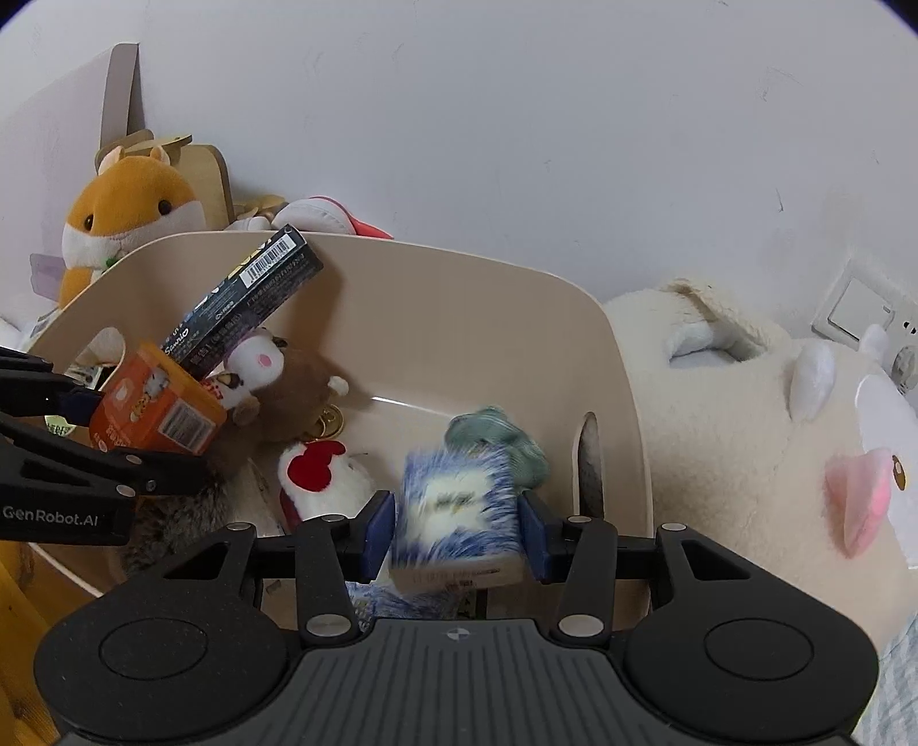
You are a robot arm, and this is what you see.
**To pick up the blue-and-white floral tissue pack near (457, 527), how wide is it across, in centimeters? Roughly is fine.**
4cm

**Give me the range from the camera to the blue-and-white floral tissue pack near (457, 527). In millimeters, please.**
125mm

